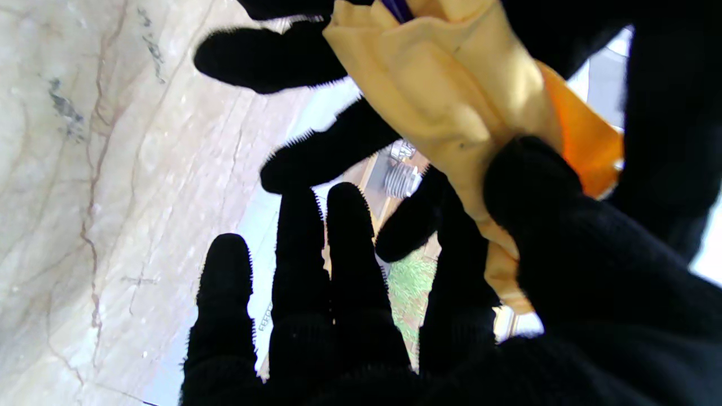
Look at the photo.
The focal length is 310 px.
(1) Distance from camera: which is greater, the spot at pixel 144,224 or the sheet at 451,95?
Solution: The spot at pixel 144,224, I'd say.
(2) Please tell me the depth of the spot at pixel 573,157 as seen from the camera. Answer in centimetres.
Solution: About 9.1 centimetres from the camera.
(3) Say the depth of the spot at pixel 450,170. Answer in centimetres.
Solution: About 9.7 centimetres.
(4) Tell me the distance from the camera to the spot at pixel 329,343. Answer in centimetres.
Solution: Somewhere near 9.9 centimetres.
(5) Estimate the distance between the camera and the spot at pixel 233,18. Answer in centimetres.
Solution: That's 21.7 centimetres.
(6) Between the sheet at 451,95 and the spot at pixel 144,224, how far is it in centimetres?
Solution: Somewhere around 23.3 centimetres.
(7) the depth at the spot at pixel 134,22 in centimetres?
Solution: It's roughly 14.1 centimetres from the lens.
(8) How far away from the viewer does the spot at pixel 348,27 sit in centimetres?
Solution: Around 9.2 centimetres.
